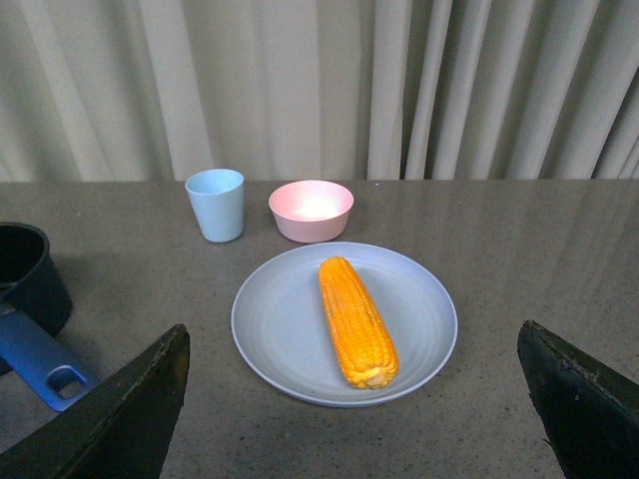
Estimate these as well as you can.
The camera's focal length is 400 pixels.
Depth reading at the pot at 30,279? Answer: Approximately 0.358 m
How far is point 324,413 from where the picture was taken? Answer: Approximately 0.329 m
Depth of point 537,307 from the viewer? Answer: Approximately 0.436 m
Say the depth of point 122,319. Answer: Approximately 0.420 m
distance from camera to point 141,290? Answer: Approximately 0.460 m
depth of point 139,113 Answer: Approximately 0.659 m
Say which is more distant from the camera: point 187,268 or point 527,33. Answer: Point 527,33
